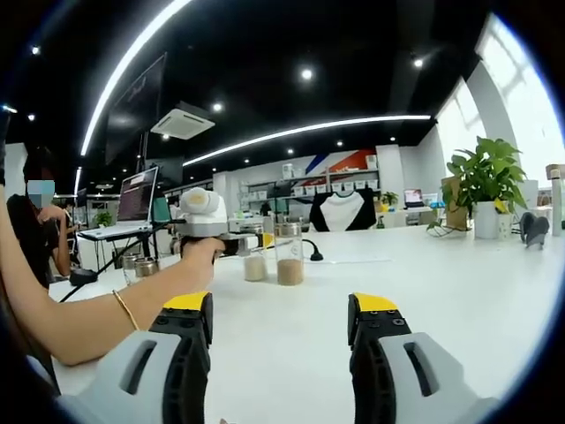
how far past the point at (x=430, y=291) is the point at (x=222, y=125), depth-wise
Report lengths in metres. -> Looks like 3.45 meters.
Between the point at (x=222, y=125) and the point at (x=184, y=79), what's the distance? Report lengths in metres. -> The distance is about 1.70 meters.
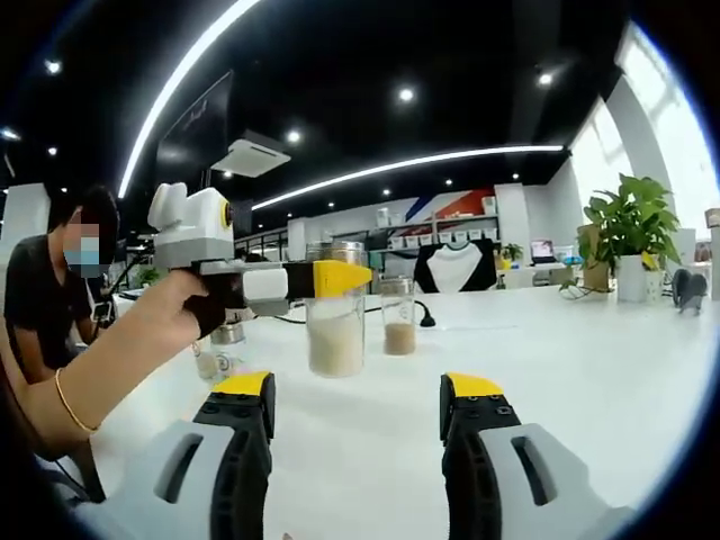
Between the point at (x=296, y=97) and the point at (x=438, y=398), what's the distance? Report lengths in metres. -> The distance is about 3.00 meters.
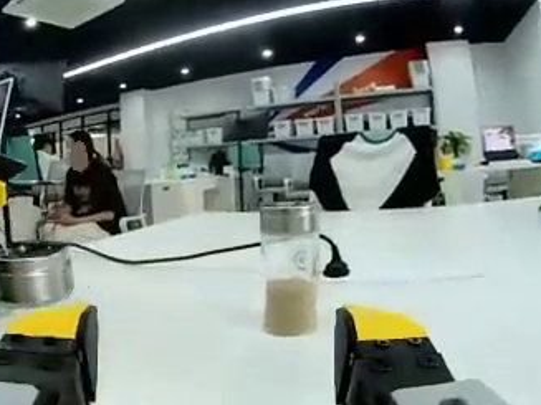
Between the point at (x=197, y=53) and the point at (x=263, y=38), what's the distance? Report lengths in metres. -> The distance is about 1.09 meters.
